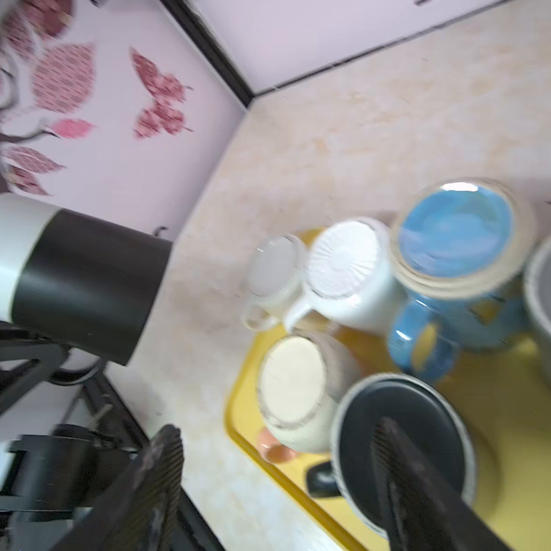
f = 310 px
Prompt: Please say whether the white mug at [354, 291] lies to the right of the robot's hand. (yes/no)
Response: Yes.

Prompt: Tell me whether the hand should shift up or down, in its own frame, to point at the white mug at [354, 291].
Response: Down.

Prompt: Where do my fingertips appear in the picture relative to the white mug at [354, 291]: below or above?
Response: Below.

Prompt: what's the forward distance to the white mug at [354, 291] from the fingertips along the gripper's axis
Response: 151 mm.

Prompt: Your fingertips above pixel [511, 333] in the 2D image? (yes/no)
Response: No.

